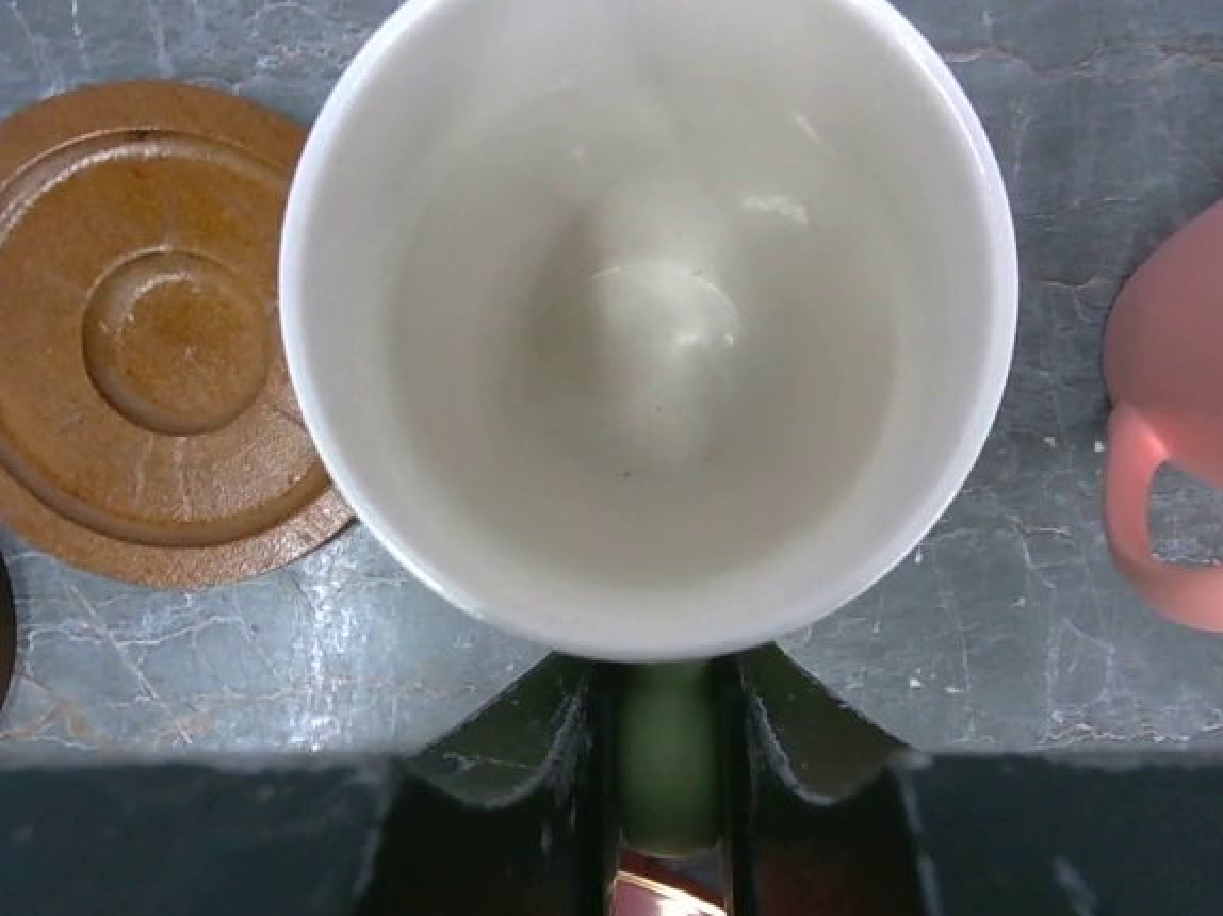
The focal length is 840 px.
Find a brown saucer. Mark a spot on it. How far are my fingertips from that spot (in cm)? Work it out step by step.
Where the fingertips would meet: pixel (666, 606), depth ≈ 14.9 cm
Brown saucer: pixel (158, 461), depth ≈ 18.6 cm
Forward = object depth - fingertip depth = 18.6 - 14.9 = 3.7 cm
Right of the fingertips ≈ -11.5 cm
Down from the fingertips ≈ -2.8 cm
Distance = sqrt(forward^2 + right^2 + down^2) = sqrt(3.7^2 + (-11.5)^2 + (-2.8)^2) = 12.4 cm
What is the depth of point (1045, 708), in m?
0.221
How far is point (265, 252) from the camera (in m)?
0.183
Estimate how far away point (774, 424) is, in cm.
13.0
